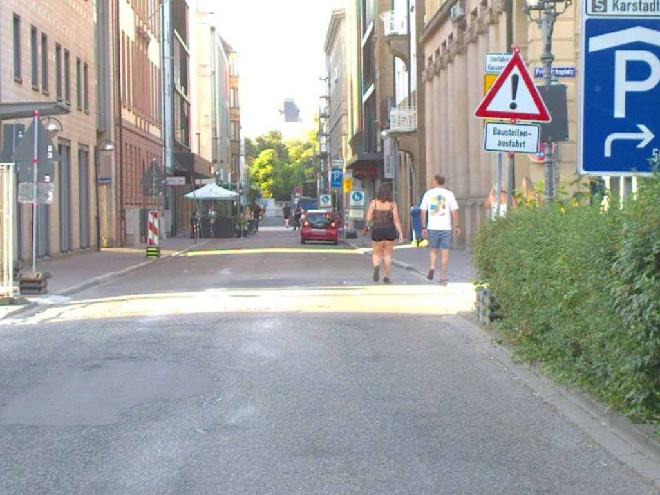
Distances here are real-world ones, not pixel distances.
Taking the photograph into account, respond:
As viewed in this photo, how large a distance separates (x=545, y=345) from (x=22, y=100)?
3074 cm

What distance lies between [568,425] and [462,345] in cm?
815

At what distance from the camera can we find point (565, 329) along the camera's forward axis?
17052 mm

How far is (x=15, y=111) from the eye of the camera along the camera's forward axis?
4652cm

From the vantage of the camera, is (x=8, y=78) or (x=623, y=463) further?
(x=8, y=78)

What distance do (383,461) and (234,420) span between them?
2602mm

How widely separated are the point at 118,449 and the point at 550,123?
1103 centimetres

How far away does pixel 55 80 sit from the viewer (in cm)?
5689

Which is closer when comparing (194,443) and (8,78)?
(194,443)

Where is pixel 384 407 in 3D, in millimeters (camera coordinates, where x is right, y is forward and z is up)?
(407, 16561, -1193)

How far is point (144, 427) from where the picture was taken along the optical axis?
15.1m

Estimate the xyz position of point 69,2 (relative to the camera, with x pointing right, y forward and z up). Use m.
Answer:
(-7.08, 59.97, 6.63)

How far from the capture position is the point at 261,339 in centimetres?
2404

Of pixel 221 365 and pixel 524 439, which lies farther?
pixel 221 365

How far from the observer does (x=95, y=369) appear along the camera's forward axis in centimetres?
2074

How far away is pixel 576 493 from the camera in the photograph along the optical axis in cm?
1182

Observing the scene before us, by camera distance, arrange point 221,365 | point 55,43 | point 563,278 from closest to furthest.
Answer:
point 563,278 → point 221,365 → point 55,43

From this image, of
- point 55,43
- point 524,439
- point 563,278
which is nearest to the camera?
point 524,439

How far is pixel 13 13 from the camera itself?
4936cm

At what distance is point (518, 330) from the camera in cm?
2275

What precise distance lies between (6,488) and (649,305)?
14.1 feet

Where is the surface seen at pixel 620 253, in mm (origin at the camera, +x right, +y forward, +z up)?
(1928, 14681, -39)

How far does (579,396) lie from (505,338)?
21.2 ft
